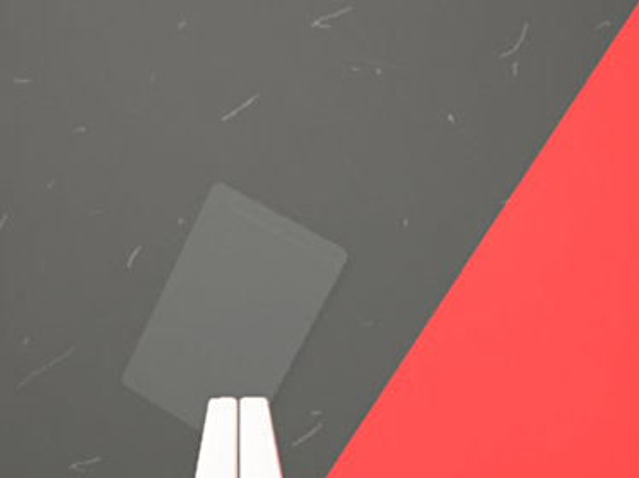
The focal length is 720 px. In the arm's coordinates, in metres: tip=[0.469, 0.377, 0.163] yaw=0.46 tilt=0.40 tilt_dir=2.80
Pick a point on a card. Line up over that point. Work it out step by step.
Card: at (233, 309)
Spot straight below the gripper: (325, 328)
Offset right in the image: about -0.033 m
Offset up in the image: about 0.005 m
Image right, in the arm's axes = (cos(yaw), sin(yaw)) = (cos(0.46), sin(0.46)) = (0.896, 0.444)
Image up, in the arm's axes = (-sin(yaw), cos(yaw)) = (-0.444, 0.896)
Move = offset right * image right + offset up * image up = -0.033 * (0.896, 0.444) + 0.005 * (-0.444, 0.896) = (-0.032, -0.010) m
Goal = tip + move = (0.469, 0.377) + (-0.032, -0.010) = (0.437, 0.367) m
Length of the move = sqrt((-0.032)^2 + (-0.010)^2) = 0.034 m
Lined up to begin with (within 0.02 m)? 0.034 >= 0.02, so no
